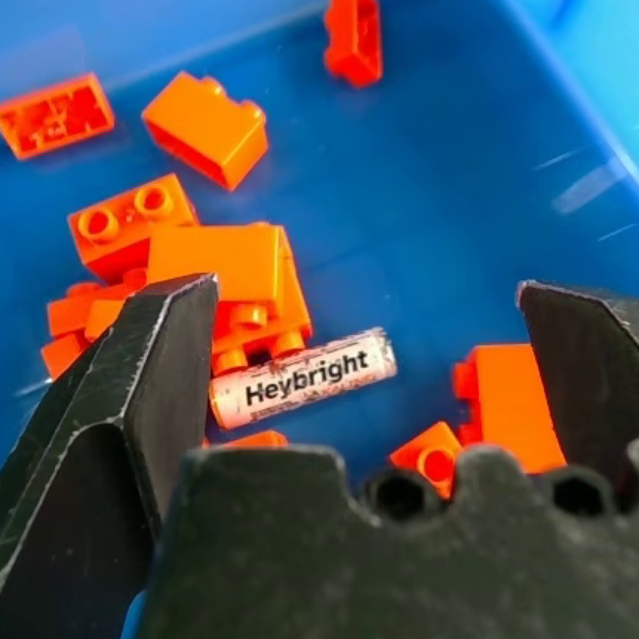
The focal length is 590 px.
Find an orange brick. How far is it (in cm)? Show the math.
Location: (215, 134)
Edge pixels: (159, 95), (259, 158)
Size in pixels = sqrt((259 - 159)^2 + (158 - 95)^2) = 118 px
Physical size: about 3.4 cm
Depth = focal length * physical size / size in pixels = 590 * 3.4 / 118 = 17.0 cm
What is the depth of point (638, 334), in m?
0.072
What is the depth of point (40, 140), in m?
0.176
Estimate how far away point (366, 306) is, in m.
0.161
